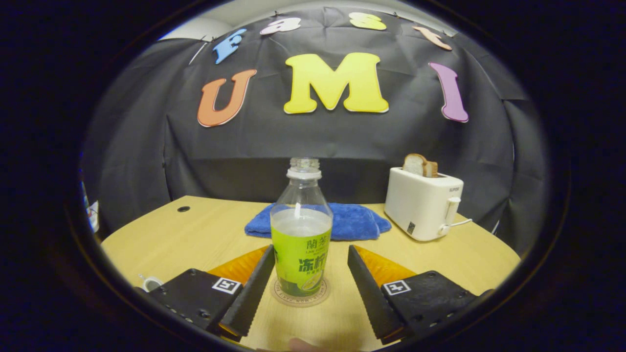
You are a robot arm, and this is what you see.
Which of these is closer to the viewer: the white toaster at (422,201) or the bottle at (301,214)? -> The bottle.
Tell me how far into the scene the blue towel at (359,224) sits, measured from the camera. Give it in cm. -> 36.4 cm.
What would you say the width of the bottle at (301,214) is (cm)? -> 5.3 cm.
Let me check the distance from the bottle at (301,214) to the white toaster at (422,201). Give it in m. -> 0.322 m.
